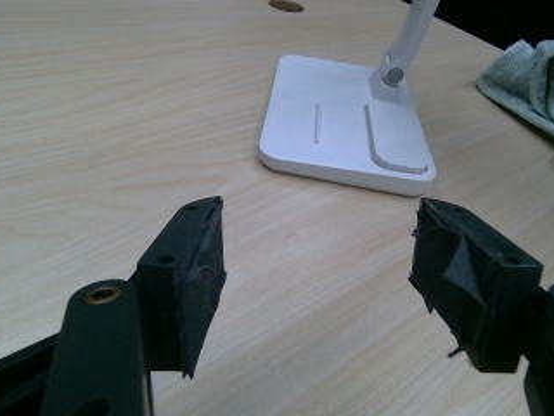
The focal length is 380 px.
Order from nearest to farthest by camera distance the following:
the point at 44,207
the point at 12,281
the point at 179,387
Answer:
the point at 179,387
the point at 12,281
the point at 44,207

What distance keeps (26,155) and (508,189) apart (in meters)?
0.333

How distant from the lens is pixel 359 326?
0.593 feet

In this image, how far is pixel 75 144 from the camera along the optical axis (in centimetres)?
24.3

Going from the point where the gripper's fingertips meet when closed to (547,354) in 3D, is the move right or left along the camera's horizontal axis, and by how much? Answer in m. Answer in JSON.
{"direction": "right", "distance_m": 0.034}

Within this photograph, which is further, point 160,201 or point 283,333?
point 160,201

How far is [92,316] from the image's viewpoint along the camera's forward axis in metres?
0.063

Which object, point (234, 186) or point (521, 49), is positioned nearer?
point (234, 186)

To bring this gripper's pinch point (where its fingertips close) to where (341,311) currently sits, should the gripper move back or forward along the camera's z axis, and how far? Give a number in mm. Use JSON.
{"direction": "forward", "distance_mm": 72}

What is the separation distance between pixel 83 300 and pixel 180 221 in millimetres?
28

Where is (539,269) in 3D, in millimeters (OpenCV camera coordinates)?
(49, 11, 68)

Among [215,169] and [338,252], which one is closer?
[338,252]

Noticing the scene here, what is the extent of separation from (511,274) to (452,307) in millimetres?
20

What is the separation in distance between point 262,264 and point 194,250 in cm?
12.1

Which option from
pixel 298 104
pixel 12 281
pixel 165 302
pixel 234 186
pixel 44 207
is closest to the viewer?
pixel 165 302

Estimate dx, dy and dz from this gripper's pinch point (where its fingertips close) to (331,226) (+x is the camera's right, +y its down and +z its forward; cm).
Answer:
(2.0, 0.3, 11.3)

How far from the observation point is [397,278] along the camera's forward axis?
0.205 meters

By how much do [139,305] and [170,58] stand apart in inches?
12.81

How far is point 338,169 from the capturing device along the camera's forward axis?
9.76 inches

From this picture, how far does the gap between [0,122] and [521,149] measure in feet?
1.334

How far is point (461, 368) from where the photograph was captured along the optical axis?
172 millimetres

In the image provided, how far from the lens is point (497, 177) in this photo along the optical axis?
0.291 m

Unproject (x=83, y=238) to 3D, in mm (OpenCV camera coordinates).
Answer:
(-98, 15, 194)

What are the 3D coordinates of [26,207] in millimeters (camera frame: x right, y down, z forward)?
(-133, 0, 202)

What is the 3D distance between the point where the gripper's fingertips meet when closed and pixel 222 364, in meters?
0.083

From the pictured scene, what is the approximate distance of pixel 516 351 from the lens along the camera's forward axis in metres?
0.073

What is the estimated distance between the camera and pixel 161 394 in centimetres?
14.7
